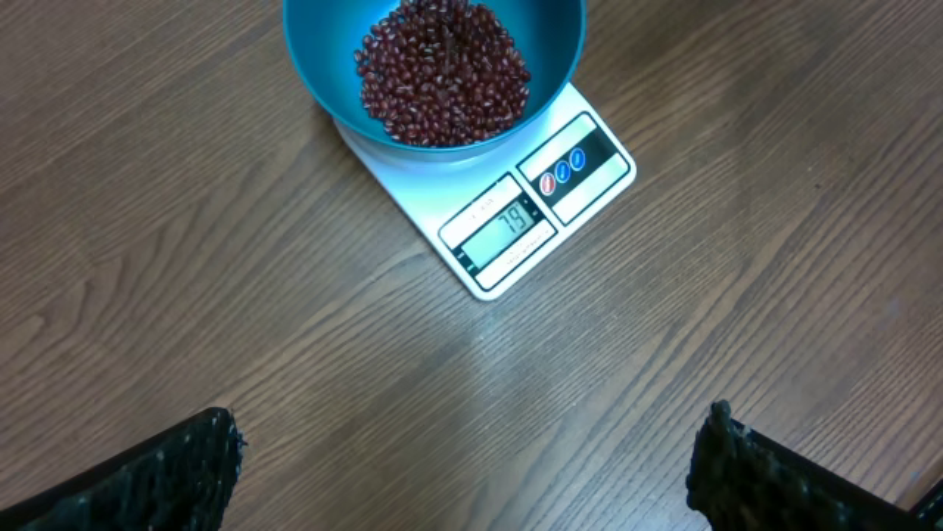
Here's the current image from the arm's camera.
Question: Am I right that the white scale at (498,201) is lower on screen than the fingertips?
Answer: no

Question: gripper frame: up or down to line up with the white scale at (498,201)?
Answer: down

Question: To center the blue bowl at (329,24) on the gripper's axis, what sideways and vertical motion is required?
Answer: 9 cm left / 8 cm up

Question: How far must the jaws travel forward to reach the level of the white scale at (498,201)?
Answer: 25 cm

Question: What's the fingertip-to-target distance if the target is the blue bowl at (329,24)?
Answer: 29 cm

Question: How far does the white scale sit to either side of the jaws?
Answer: 2 cm right

